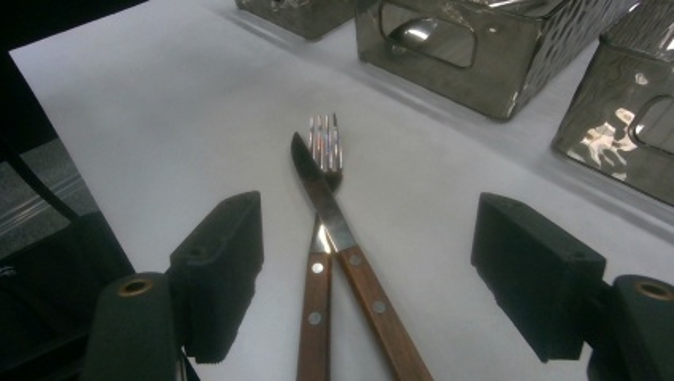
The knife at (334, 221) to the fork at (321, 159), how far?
Around 0.059 m, point to point.
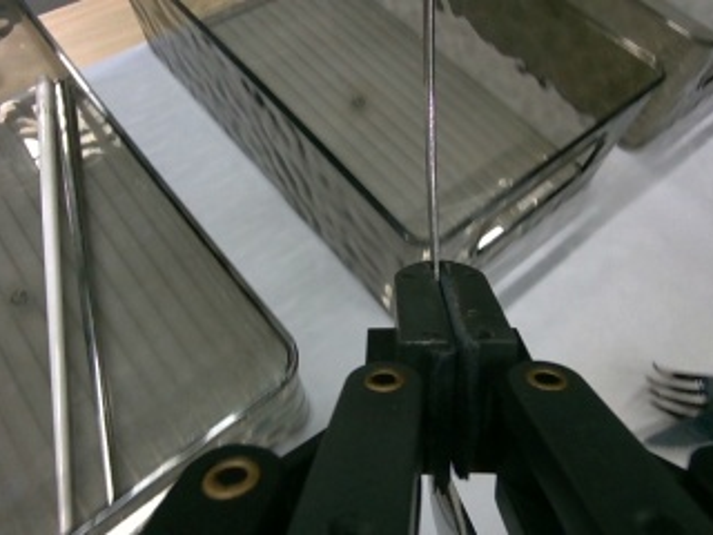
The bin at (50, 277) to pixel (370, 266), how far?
Around 0.153 m, point to point.
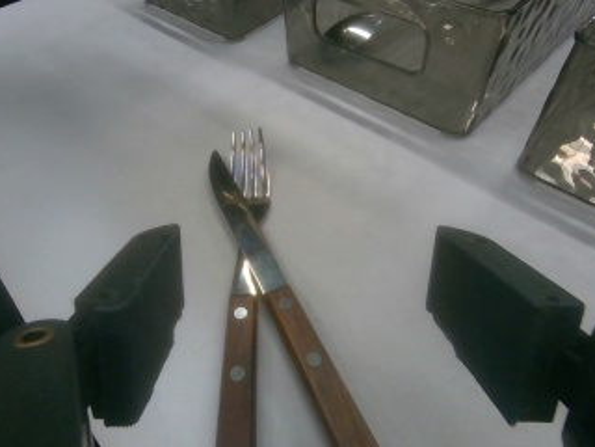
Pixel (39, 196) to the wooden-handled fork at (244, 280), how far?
Around 0.150 m, point to point.
